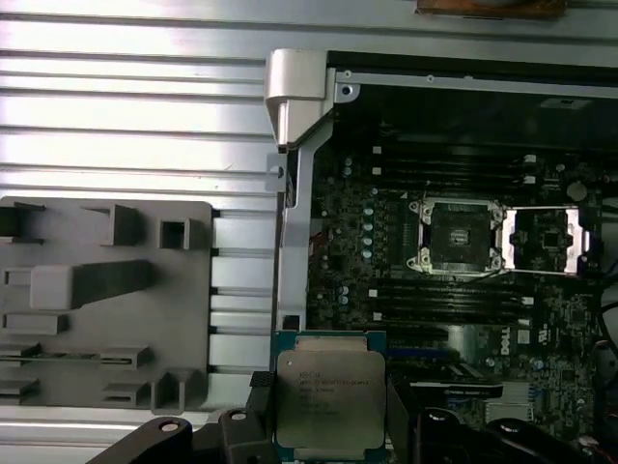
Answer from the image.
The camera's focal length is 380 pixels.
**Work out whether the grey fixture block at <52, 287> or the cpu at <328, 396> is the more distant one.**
grey fixture block

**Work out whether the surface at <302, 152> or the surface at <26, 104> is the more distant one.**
surface at <26, 104>

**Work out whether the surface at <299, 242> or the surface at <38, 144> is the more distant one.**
surface at <38, 144>

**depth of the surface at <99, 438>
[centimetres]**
38.7

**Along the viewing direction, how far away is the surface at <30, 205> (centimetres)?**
36.9

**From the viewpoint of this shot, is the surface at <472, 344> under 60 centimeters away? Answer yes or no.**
yes

